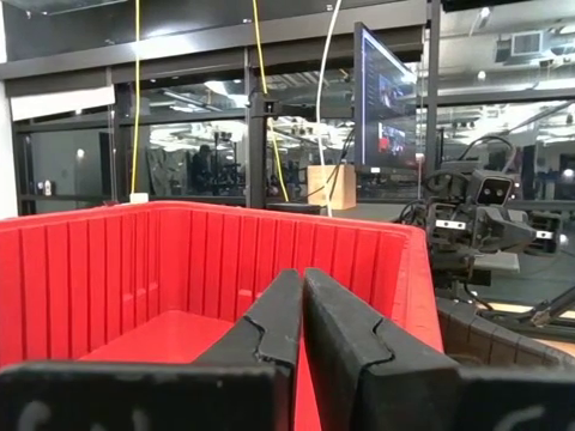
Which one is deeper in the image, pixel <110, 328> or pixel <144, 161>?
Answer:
It's pixel <144, 161>.
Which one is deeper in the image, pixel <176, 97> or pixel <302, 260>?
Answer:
It's pixel <176, 97>.
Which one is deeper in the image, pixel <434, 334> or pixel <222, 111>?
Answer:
It's pixel <222, 111>.
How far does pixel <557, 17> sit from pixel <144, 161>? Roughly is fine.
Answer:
Roughly 3.4 m in a straight line.
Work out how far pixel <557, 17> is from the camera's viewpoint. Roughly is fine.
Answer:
It's 2.7 m away.
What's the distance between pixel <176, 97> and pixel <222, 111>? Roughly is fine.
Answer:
It comes to 0.5 m.
